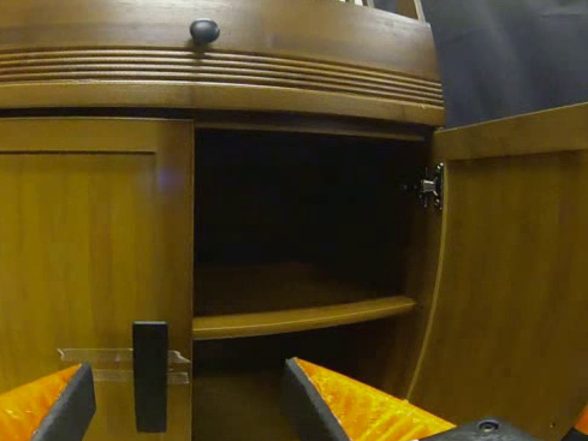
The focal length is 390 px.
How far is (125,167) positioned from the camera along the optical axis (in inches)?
10.90

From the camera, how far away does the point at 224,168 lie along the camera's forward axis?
0.64 m

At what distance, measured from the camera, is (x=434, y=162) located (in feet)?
1.25

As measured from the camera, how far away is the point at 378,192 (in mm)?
497

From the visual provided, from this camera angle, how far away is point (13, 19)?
0.21 metres

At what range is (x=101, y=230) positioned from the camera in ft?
0.91

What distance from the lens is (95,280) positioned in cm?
28.0

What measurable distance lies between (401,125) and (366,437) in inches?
13.50

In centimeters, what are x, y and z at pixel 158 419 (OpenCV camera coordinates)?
(-10.8, 20.6, 28.5)

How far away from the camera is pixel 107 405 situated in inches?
11.78

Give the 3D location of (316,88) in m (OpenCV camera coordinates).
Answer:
(0.025, -0.134, 0.330)

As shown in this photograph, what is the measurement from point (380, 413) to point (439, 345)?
0.32 meters

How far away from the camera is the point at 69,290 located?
27.1 cm

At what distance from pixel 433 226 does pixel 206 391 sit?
498 millimetres

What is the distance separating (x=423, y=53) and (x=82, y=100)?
35.5 centimetres

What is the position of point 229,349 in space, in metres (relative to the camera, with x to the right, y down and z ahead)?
(-0.116, 0.290, 0.713)

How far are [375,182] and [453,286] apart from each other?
0.19 metres

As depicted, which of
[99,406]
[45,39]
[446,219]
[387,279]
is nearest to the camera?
[45,39]

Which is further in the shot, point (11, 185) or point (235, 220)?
point (235, 220)

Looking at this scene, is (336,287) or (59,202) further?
(336,287)

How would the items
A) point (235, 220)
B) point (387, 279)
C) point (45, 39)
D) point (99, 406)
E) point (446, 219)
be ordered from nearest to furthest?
point (45, 39), point (99, 406), point (446, 219), point (387, 279), point (235, 220)

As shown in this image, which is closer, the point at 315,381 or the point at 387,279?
the point at 315,381

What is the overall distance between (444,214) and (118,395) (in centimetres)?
37.6
